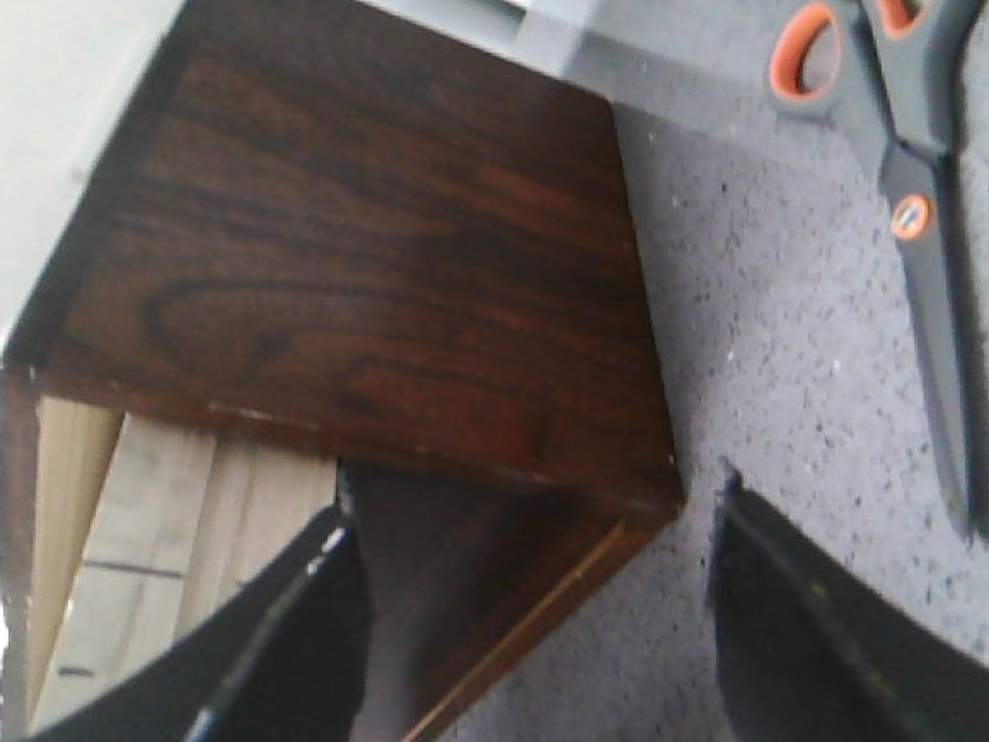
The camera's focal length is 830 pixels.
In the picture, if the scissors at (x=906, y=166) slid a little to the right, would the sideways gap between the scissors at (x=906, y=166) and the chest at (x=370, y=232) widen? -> yes
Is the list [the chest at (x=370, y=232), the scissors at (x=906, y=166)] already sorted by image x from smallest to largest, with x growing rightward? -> yes
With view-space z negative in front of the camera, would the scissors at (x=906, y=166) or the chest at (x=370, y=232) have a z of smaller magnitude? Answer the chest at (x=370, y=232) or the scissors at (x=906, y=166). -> the scissors
